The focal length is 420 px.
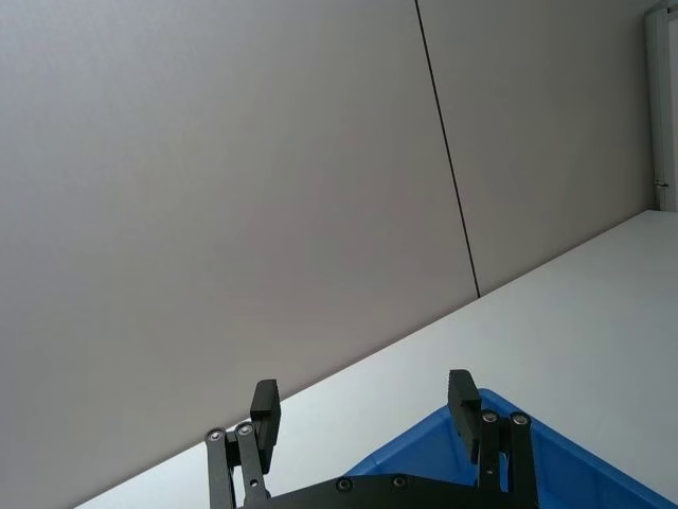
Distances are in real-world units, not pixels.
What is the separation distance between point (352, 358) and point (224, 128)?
14.36 inches

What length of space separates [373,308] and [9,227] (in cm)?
44.9

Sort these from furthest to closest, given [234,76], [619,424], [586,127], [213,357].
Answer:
[586,127] > [213,357] > [234,76] > [619,424]

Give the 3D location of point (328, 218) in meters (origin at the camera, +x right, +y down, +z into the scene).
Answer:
(-0.016, -0.039, 0.568)

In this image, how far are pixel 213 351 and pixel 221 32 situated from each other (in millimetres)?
385

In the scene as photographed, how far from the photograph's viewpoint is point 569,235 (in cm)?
77.1

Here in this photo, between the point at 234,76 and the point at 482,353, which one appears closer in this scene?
the point at 234,76

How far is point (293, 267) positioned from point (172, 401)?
22.6 cm

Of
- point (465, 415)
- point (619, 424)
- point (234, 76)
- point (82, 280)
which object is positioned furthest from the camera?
point (234, 76)

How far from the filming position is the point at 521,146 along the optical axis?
688mm

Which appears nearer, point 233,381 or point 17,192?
point 17,192

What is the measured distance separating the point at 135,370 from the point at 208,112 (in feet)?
1.042

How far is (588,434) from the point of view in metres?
0.385

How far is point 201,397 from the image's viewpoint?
1.753 ft

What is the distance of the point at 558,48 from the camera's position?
2.240ft

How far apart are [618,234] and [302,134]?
620 millimetres

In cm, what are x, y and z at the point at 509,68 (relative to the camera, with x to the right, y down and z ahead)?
(26.4, -28.2, 65.0)

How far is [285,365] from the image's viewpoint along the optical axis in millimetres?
576

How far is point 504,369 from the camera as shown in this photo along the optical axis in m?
0.505

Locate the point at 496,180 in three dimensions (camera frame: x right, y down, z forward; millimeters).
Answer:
(253, -110, 678)

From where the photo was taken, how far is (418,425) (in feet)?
1.187

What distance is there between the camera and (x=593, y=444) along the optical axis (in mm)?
374

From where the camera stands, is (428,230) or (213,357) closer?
(213,357)
